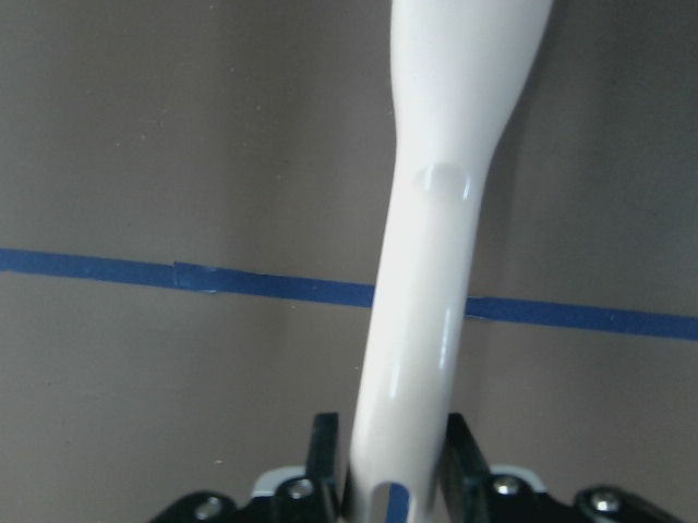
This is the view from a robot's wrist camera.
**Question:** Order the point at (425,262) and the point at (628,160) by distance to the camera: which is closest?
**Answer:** point at (425,262)

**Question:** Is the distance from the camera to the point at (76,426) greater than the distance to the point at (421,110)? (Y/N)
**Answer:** Y

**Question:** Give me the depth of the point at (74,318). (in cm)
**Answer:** 21

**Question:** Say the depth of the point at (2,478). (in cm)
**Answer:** 23

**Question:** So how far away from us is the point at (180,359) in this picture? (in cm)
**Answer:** 21

